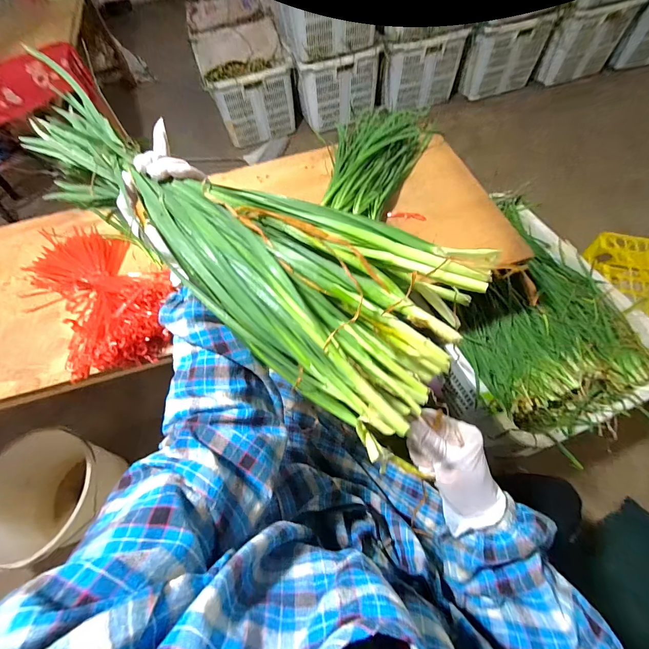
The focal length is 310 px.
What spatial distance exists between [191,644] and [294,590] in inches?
3.37

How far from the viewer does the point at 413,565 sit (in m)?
0.38

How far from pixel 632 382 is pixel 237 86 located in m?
1.92

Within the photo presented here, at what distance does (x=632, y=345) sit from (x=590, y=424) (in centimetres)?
22.9

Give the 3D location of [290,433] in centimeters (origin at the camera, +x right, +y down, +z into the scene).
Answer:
(-6.0, 19.6, 56.0)

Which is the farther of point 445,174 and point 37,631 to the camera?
point 445,174

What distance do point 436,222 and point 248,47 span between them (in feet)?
5.31

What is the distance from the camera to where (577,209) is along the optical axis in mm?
1316

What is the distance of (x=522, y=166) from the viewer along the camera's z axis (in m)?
1.36

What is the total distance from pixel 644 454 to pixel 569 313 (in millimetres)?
518

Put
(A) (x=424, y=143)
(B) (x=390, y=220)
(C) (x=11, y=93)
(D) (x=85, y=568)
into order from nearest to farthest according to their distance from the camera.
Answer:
1. (D) (x=85, y=568)
2. (B) (x=390, y=220)
3. (A) (x=424, y=143)
4. (C) (x=11, y=93)

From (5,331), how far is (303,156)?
2.295 feet

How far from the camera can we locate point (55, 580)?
0.16m

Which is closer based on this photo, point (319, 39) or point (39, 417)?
point (39, 417)

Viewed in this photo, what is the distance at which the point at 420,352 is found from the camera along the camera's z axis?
0.23m

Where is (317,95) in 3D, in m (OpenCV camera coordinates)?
(-0.038, -1.180, 1.604)

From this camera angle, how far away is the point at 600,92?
1.60 m

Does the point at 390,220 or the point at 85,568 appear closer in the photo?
the point at 85,568

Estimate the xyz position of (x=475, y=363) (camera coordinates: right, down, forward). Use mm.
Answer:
(348, 90, 718)

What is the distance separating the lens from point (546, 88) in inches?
68.38

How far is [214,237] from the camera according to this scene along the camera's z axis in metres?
0.26

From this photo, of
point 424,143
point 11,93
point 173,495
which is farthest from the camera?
point 11,93

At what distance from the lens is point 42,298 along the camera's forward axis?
23.78 inches
